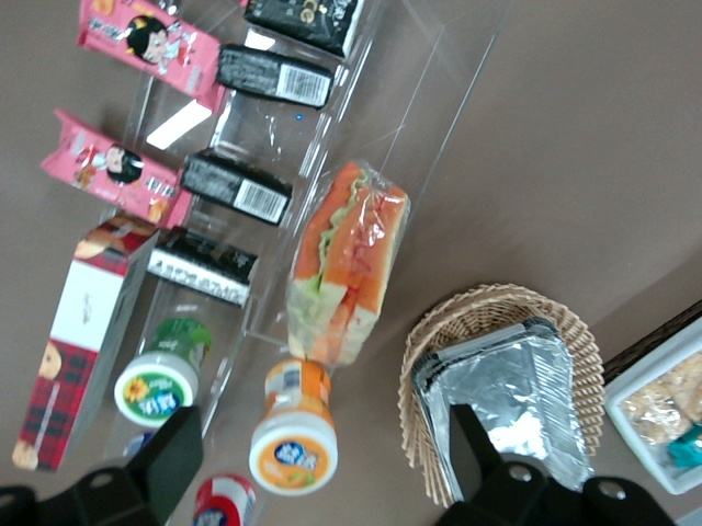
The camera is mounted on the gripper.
The camera is separated from the foil container at pixel (510, 400) by 0.486 m.
The sandwich at pixel (346, 264) lies at roughly 0.210 m from the camera.
Of the orange-lidded cup at pixel (293, 439) and the point at (383, 60), the more remote from the camera is the point at (383, 60).
From the camera's viewpoint, the farther of the point at (298, 323) and the point at (654, 412) is the point at (654, 412).
Out of the point at (159, 143) and the point at (361, 163), closest to the camera is the point at (361, 163).
Straight-line distance, the point at (27, 203) to the foil container at pixel (510, 400): 0.556 m.
